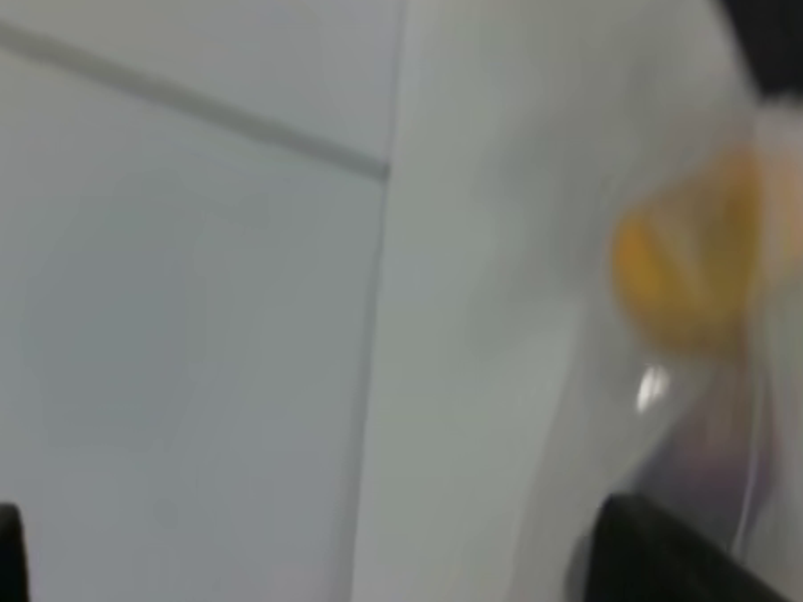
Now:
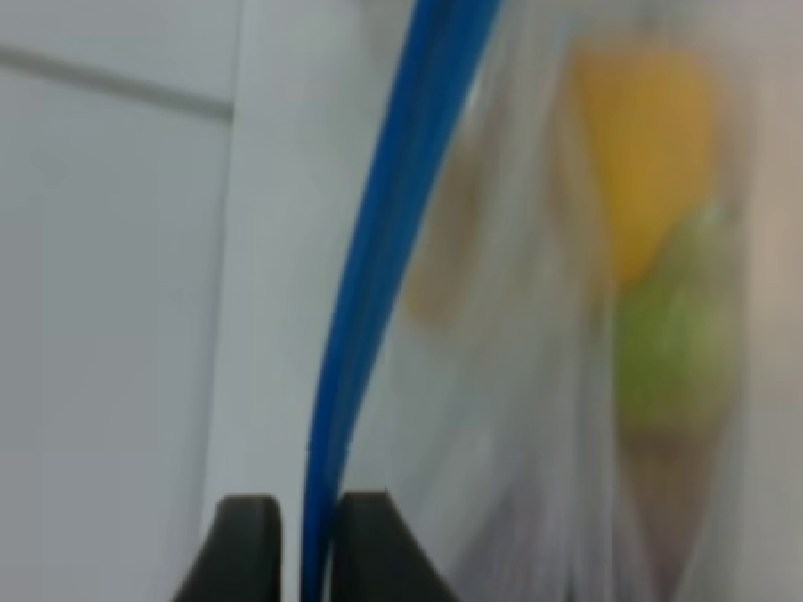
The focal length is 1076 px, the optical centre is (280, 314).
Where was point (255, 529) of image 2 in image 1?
on the gripper
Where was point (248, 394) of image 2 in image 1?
[399, 416]
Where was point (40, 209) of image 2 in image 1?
[249, 263]
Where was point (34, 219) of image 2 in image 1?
[245, 271]
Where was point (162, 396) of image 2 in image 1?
[327, 415]
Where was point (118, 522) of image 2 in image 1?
[295, 513]
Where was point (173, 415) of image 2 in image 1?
[334, 432]
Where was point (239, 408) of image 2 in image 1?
[389, 428]
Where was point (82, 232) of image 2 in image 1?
[276, 283]
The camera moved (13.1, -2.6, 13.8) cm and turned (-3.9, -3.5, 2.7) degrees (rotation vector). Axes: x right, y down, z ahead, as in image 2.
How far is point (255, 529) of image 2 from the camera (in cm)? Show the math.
In image 1: it moves with the camera, so can't triangulate
Depth by eye ≈ 11.0 cm
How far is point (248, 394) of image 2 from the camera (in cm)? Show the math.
In image 1: (399, 416)
Lens distortion: small
Without the rotation = (399, 416) rotated by (3.9, 3.5, -2.7) degrees = (468, 336)
Parallax in x = 468 - 248 = 220 px
Pixels from centre = 468 - 280 = 188 px
Depth = (focal length * move right - pixels from centre * move ahead) / parallax = (1076 * 13.1 - 188 * 13.8) / 220 = (14095.6 - 2594.4) / 220 = 11501.2 / 220 = 52.3 cm
